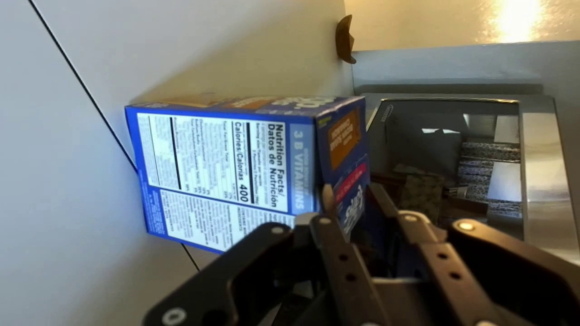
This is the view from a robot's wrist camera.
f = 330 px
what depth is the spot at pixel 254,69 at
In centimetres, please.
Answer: About 34.1 centimetres.
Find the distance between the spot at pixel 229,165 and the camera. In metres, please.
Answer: About 0.194 metres.
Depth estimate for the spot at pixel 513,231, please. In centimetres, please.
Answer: About 30.7 centimetres.
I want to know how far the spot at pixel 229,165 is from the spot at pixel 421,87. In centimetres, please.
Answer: About 45.4 centimetres.
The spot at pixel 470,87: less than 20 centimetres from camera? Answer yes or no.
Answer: No.
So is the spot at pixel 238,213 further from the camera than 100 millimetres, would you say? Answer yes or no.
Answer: Yes.
